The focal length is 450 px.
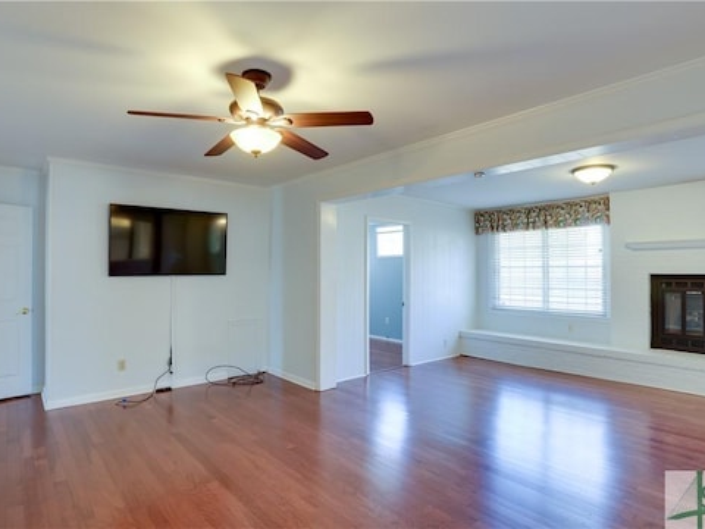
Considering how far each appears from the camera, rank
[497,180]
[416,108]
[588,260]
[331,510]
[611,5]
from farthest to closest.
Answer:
[588,260] > [497,180] > [416,108] > [331,510] > [611,5]

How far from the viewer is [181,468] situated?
9.86 ft

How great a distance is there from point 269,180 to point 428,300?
295 centimetres

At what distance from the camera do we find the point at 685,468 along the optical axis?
3.16 metres

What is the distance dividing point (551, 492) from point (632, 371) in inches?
139

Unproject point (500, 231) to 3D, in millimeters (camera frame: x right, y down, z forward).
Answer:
(2338, -528, 7262)

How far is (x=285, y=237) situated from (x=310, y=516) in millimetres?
3641

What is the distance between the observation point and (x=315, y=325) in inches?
201

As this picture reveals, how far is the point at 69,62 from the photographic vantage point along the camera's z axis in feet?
7.51

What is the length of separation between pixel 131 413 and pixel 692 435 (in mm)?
4833

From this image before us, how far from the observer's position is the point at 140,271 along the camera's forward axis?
4659 mm

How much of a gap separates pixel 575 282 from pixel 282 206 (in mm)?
4274

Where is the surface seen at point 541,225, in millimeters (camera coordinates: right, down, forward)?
(2789, -579, 6794)

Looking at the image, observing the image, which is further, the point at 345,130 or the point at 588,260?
the point at 588,260

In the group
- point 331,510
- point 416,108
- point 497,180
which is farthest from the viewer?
point 497,180

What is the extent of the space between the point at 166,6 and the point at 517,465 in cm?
338

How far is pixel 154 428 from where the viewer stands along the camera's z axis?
3.72 meters

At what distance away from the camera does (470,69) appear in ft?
8.14

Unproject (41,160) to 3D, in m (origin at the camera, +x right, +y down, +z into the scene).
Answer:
(-3.02, -1.01, 4.23)

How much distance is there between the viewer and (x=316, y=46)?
2.19 m

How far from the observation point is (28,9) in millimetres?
1833

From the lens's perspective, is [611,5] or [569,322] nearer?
[611,5]

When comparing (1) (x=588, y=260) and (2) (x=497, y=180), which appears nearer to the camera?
(2) (x=497, y=180)
